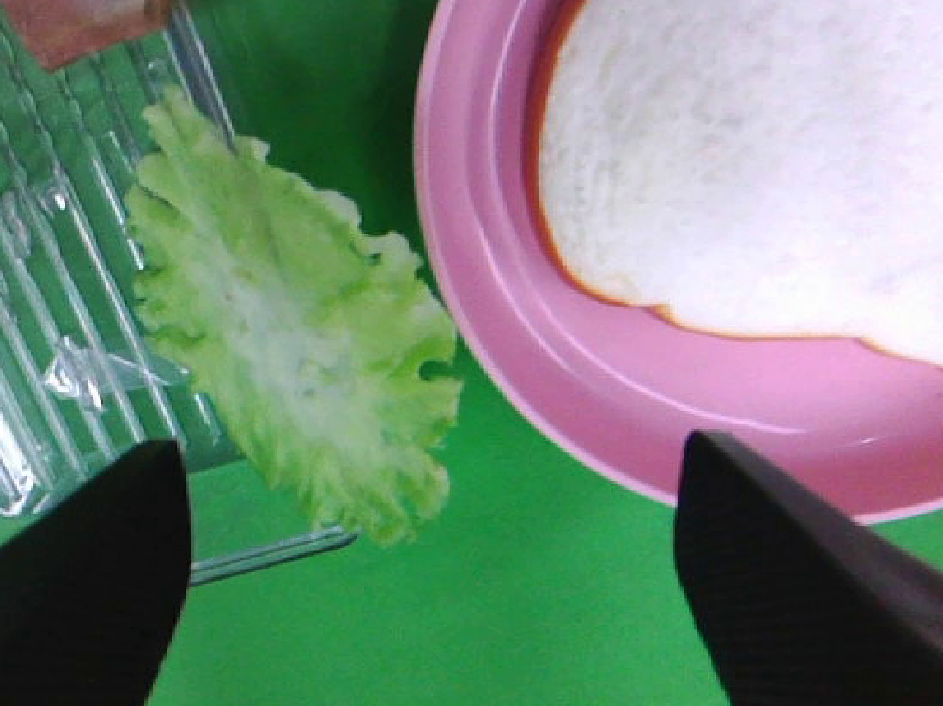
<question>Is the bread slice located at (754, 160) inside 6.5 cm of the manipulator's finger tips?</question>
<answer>No</answer>
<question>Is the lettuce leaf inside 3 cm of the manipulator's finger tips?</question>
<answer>No</answer>
